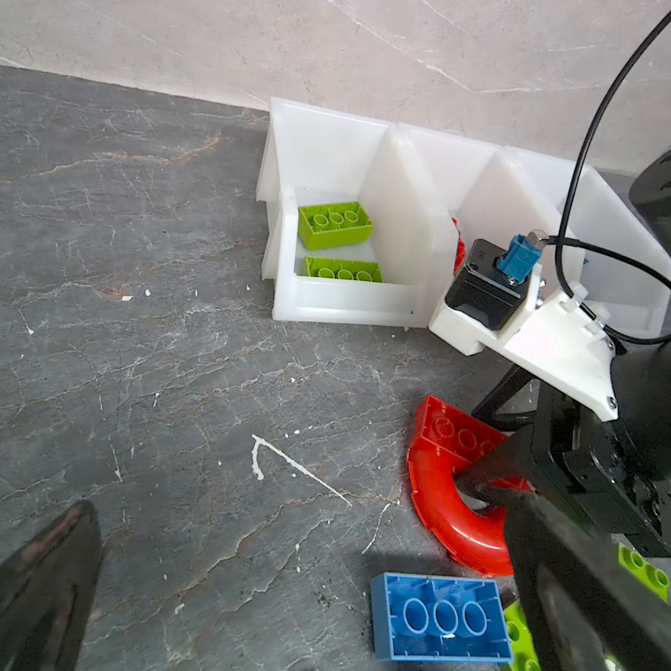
If the camera photo were rotated 360 degrees, which side of the lime green brick located at [332, 224] would the blue lego located at [435, 617] appear on: right or left?
right

If a pointer landed on the blue lego located at [435, 617] when it was meant for the lime green brick located at [332, 224], which direction would correct it, left or right?
left

To drag a selection box from the center of the lime green brick located at [332, 224] to the center of the blue lego located at [435, 617] in top-origin pixel coordinates, would the y displacement be positive or negative?
positive

